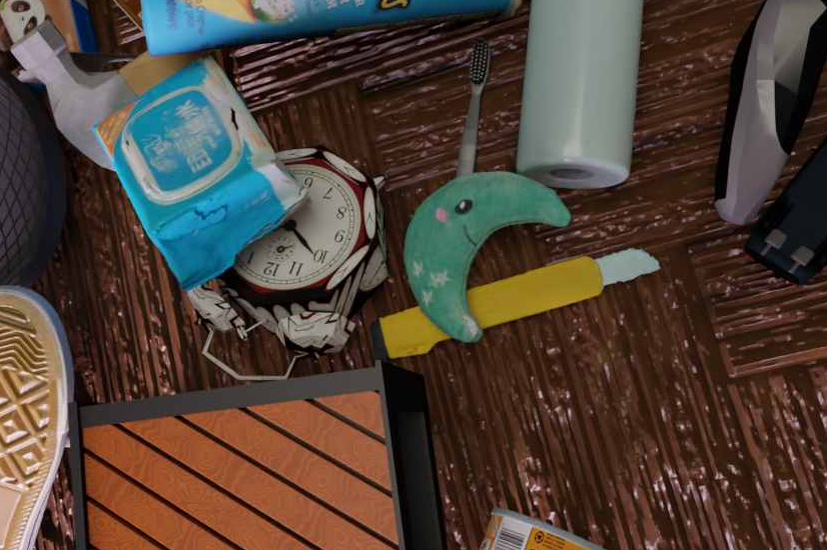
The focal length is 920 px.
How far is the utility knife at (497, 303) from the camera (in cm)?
56.1
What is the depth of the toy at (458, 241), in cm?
55.1
